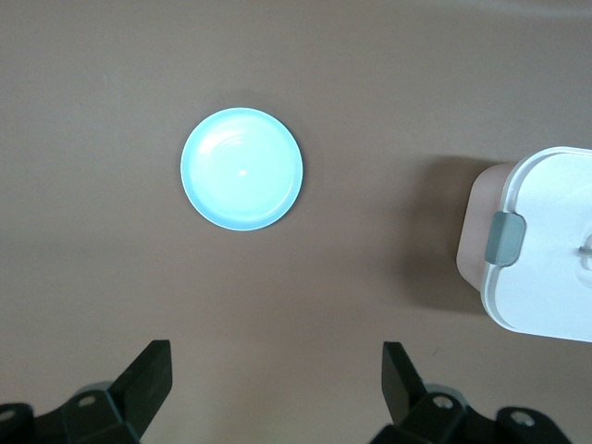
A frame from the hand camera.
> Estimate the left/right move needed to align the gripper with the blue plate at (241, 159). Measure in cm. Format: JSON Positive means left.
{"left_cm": 7.8}
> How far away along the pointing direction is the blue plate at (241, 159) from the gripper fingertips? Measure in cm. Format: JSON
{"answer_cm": 40.2}
